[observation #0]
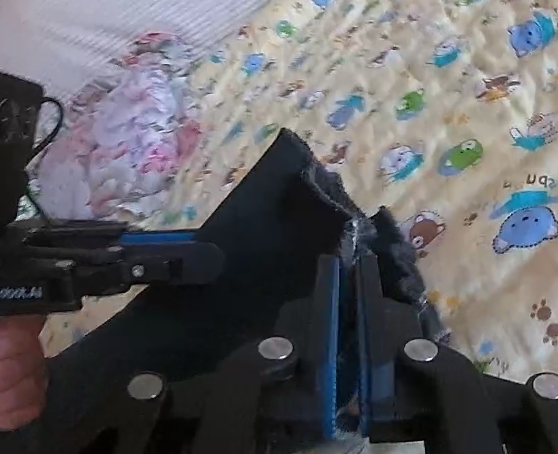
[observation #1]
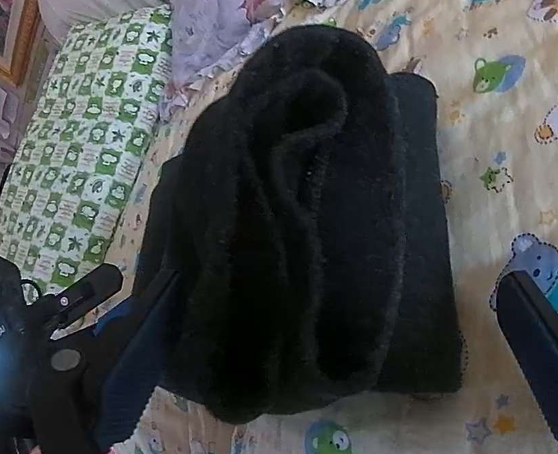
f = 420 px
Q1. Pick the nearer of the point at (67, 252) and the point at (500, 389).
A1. The point at (500, 389).

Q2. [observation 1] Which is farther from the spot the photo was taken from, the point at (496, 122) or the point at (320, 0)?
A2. The point at (320, 0).

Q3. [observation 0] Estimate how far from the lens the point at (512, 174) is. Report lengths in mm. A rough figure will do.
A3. 172mm.

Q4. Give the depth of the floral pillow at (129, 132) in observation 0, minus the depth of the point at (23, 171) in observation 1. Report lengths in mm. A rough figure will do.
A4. -133mm.

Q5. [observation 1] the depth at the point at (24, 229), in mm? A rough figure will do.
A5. 647mm.

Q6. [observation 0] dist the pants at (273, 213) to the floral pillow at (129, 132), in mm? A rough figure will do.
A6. 452mm.

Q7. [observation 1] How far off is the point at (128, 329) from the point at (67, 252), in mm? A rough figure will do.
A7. 598mm.

